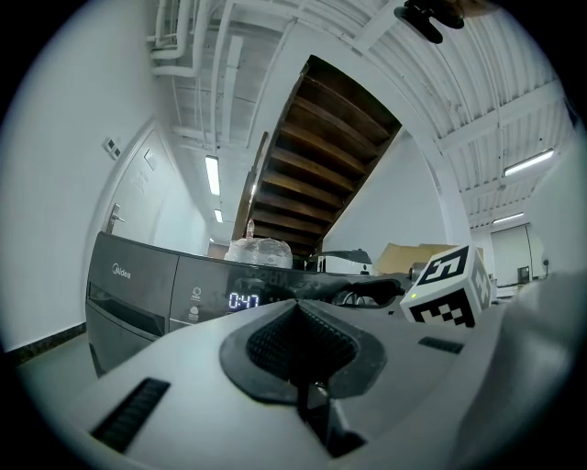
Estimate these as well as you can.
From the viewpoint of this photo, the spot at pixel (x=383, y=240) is 1.395m away.
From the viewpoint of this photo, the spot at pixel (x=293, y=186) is 1.600m away.
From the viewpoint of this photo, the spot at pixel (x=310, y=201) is 1.877m away.
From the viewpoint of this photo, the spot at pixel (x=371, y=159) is 1.500m away.
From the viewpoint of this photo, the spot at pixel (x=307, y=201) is 1.871m away.
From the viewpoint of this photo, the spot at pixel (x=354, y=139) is 1.271m away.
